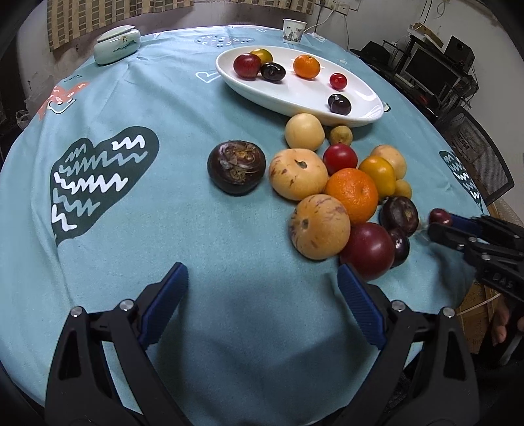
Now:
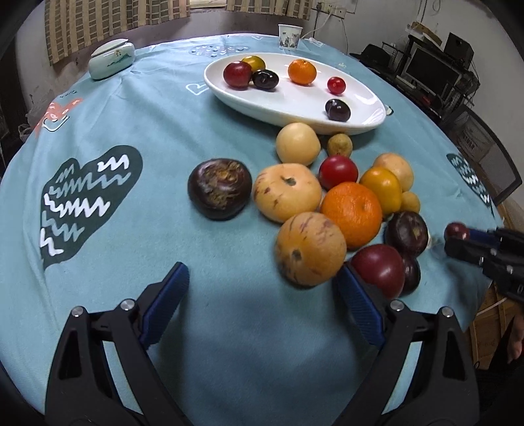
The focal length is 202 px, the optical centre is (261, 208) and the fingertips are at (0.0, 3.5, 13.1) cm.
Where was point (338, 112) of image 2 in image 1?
[340, 106]
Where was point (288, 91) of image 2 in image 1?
[293, 84]
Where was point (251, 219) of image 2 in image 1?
[264, 195]
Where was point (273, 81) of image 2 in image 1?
[281, 74]
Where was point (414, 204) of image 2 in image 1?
[406, 191]
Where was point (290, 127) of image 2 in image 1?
[299, 117]
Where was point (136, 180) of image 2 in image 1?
[153, 158]
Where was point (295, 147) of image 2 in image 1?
[303, 135]
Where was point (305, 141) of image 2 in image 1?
[312, 129]
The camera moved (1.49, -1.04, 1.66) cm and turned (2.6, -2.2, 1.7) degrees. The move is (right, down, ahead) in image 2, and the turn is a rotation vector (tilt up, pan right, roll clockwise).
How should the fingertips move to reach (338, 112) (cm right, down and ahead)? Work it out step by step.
Same point in image 1: (340, 106)
Lens distortion: too large to triangulate
Estimated depth ≈ 20.2 cm
Right of the camera ≈ 8.8 cm
Down from the camera ≈ -11.0 cm
From the fingertips = (right, down, depth) − fingertips = (8.8, -11.0, 20.2) − (0.0, 3.5, 13.1) = (8.8, -14.5, 7.1) cm
If I closed now, would that point be between the fingertips? no
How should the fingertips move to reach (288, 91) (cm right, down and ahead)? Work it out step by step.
Same point in image 1: (293, 84)
Lens distortion: too large to triangulate
Estimated depth ≈ 25.3 cm
Right of the camera ≈ 3.9 cm
Down from the camera ≈ -16.8 cm
From the fingertips = (right, down, depth) − fingertips = (3.9, -16.8, 25.3) − (0.0, 3.5, 13.1) = (3.9, -20.3, 12.2) cm
If I closed now, would that point be between the fingertips? no
